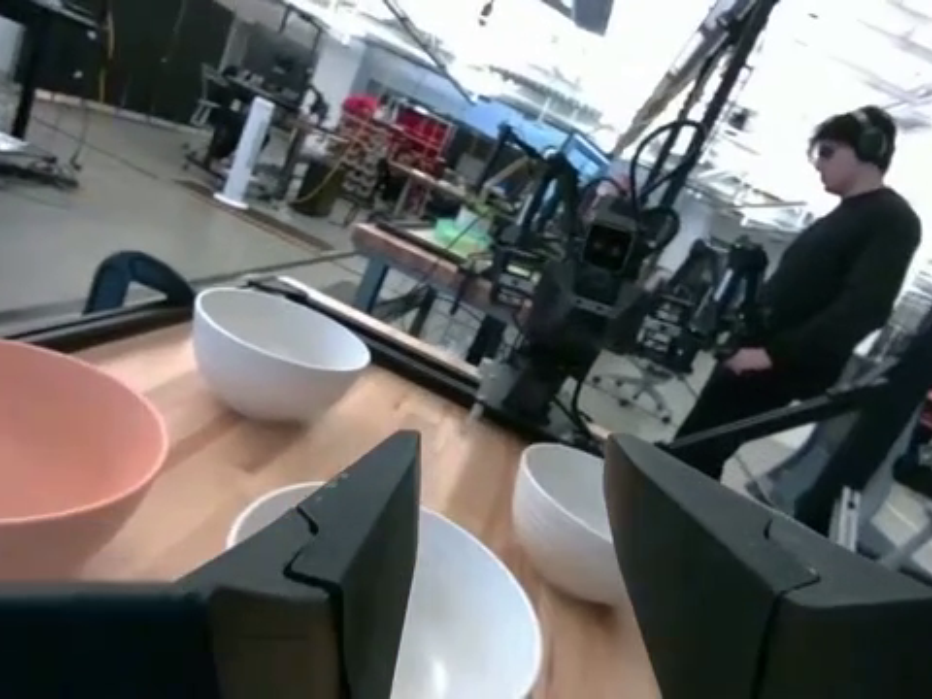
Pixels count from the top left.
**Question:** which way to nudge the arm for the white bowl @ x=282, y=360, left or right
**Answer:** left

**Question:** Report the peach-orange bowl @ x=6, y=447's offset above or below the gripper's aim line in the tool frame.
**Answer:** down 10.6 centimetres

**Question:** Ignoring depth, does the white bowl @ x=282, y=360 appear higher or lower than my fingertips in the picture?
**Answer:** higher

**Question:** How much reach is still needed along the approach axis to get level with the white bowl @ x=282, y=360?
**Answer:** 34.4 centimetres

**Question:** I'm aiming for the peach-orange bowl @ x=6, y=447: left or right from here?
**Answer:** left

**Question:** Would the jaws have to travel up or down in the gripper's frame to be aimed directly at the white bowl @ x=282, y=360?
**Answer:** down

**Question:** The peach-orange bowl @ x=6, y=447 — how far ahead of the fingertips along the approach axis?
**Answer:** 20.1 centimetres

